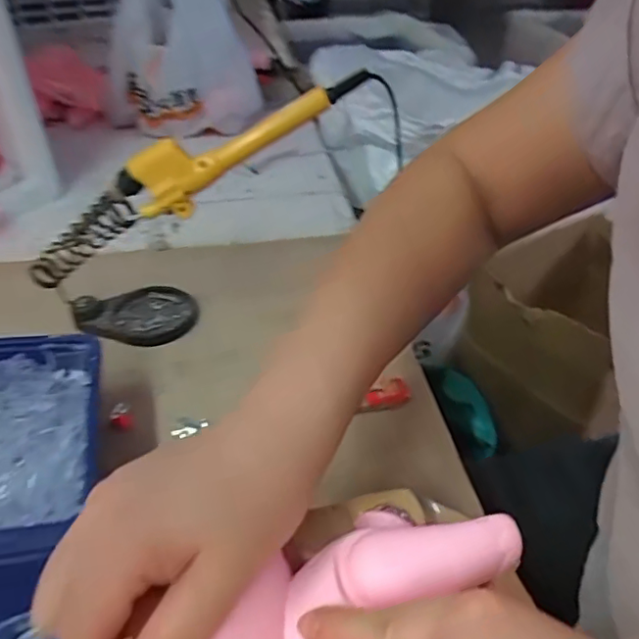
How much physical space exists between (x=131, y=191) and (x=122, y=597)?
0.947 ft

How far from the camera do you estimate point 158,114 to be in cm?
76.4

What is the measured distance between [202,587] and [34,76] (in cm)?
90.0

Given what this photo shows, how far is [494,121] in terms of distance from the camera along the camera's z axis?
0.32m

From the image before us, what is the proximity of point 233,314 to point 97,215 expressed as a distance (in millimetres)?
127

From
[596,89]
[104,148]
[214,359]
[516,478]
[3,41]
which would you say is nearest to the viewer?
[596,89]

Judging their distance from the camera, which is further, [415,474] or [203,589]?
[415,474]

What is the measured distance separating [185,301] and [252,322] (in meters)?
0.07

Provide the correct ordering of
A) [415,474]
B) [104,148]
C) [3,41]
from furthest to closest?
[104,148] → [3,41] → [415,474]

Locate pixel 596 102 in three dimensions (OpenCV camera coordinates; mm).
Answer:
(127, -99, 259)

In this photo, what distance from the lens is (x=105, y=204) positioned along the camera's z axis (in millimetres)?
409

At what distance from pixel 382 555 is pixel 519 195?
0.737 ft

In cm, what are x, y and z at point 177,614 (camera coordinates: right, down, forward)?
(-4.7, 9.7, 18.6)

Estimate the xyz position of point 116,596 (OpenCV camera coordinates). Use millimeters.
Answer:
(-66, 90, 184)

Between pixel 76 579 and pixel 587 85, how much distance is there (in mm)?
291

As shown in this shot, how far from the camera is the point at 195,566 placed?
19.1 cm

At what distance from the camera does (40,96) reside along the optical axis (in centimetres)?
83.8

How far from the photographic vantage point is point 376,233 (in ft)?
0.99

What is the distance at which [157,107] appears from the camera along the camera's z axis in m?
0.76

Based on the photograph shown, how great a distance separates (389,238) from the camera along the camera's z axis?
295 millimetres

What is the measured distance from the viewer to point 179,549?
19.1cm

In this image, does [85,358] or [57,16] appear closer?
[85,358]

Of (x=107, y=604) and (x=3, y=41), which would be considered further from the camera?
(x=3, y=41)
